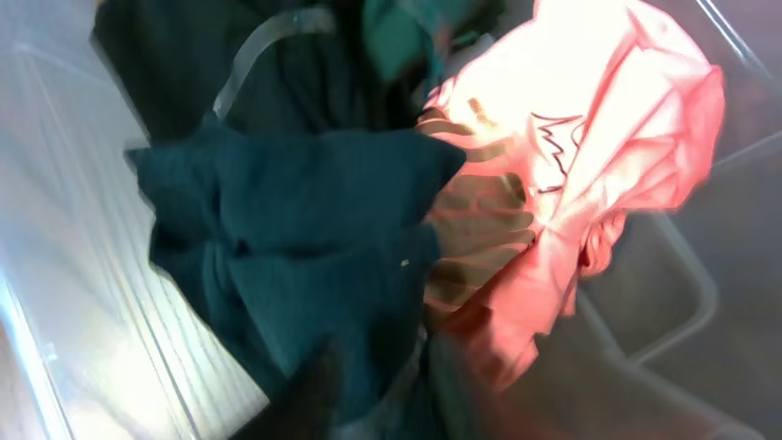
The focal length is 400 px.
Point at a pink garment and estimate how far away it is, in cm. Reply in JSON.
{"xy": [595, 84], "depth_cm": 17.4}
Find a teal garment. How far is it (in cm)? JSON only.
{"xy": [400, 22], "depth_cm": 20.2}
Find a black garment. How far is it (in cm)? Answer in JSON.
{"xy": [295, 249], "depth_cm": 12.0}
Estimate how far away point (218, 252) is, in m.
0.137
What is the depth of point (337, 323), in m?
0.107
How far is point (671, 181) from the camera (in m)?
0.185
